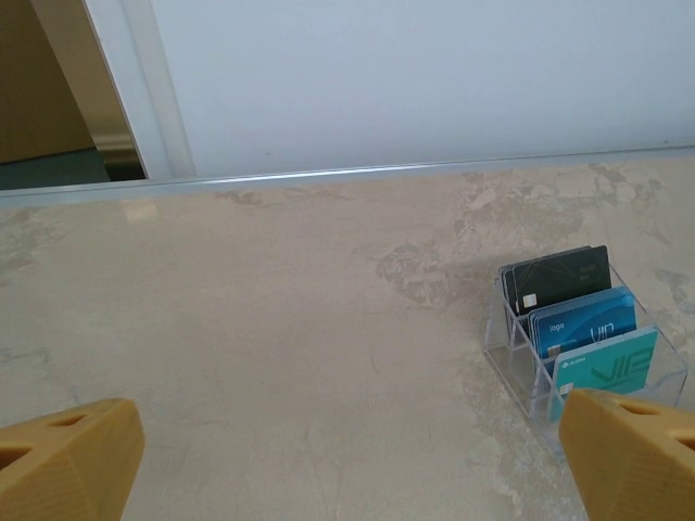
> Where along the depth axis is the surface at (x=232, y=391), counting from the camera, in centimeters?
32 cm
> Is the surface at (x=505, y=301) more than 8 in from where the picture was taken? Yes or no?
yes
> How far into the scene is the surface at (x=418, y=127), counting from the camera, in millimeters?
586 mm
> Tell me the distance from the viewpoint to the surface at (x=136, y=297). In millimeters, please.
375 mm
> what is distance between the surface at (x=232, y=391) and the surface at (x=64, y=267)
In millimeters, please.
220 mm
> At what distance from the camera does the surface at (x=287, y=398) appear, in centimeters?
31 cm
